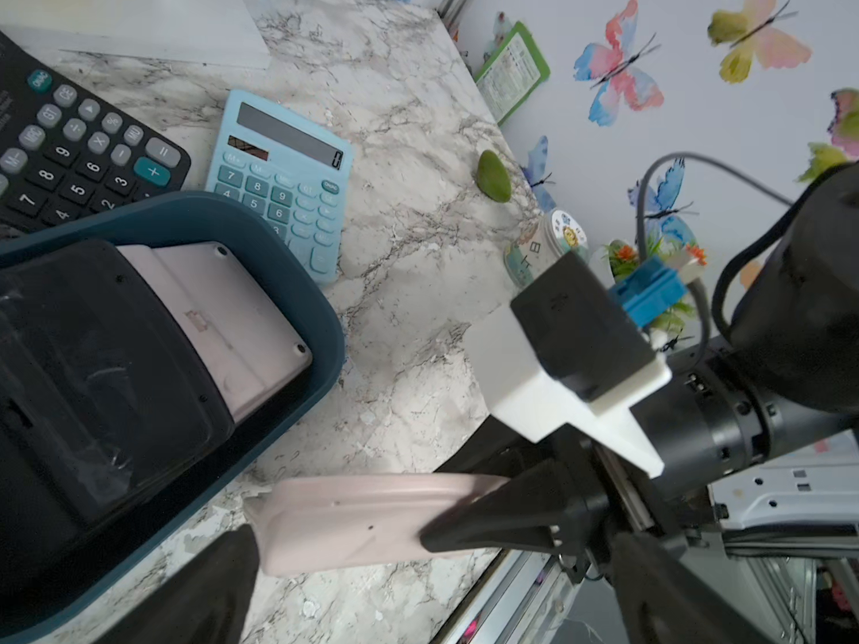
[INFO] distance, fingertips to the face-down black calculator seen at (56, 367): 190 millimetres
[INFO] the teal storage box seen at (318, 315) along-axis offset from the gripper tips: 208 millimetres
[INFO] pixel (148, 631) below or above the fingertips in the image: below
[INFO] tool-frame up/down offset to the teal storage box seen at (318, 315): down by 36 millimetres
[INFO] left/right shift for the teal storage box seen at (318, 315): left by 88 millimetres
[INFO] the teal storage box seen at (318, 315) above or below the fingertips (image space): above
